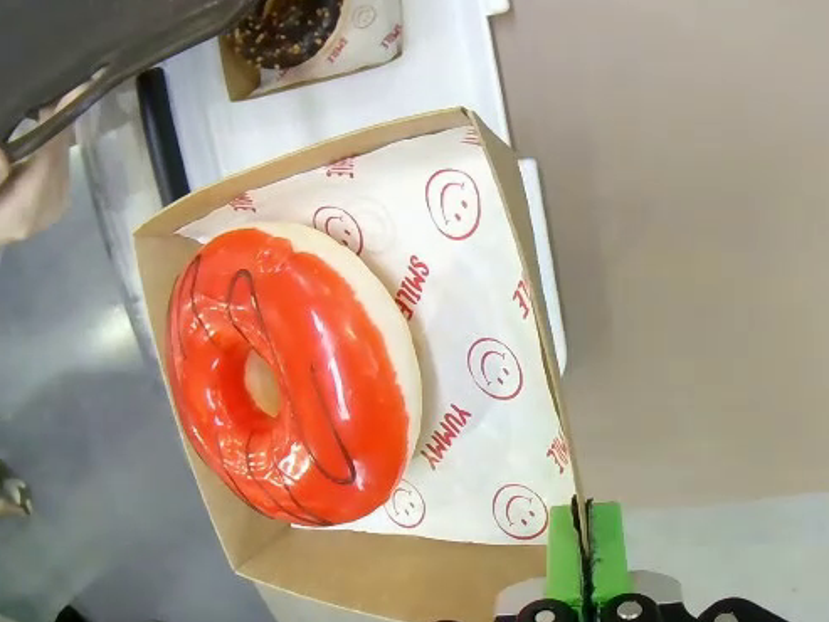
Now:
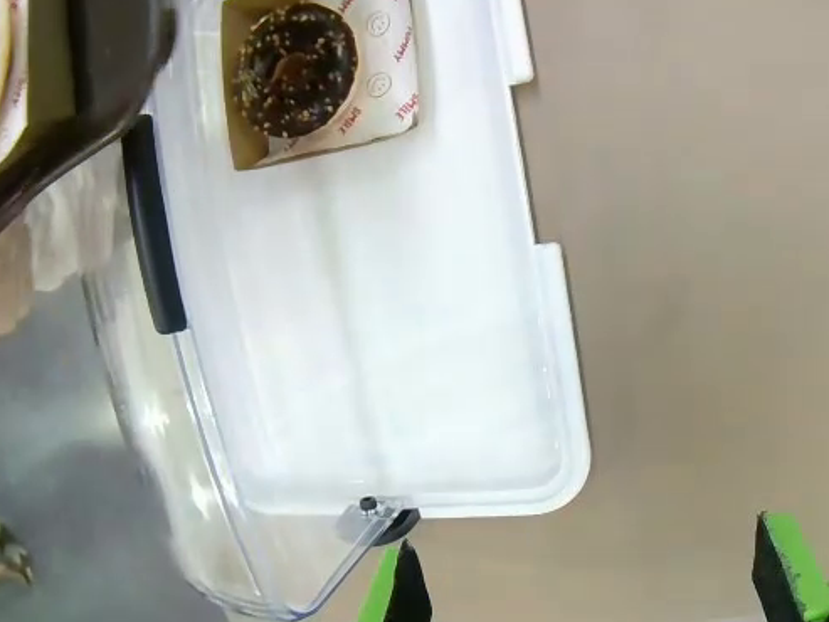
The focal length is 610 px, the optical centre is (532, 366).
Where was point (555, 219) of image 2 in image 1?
[531, 137]
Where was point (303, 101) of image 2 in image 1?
[293, 36]
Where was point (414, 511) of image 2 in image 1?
hidden
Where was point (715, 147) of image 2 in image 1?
[679, 71]
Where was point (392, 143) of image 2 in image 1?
[378, 71]
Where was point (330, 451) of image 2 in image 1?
hidden
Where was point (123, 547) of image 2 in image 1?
[120, 468]
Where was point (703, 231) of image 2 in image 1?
[668, 148]
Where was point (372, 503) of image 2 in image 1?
hidden
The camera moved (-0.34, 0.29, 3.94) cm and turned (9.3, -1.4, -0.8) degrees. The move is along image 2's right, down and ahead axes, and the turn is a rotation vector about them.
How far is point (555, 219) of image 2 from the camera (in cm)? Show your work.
In image 1: (531, 137)
Lens distortion: too large to triangulate
Depth ≈ 37.7 cm
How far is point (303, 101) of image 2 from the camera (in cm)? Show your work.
In image 1: (293, 36)
Lens distortion: too large to triangulate
Depth ≈ 34.9 cm
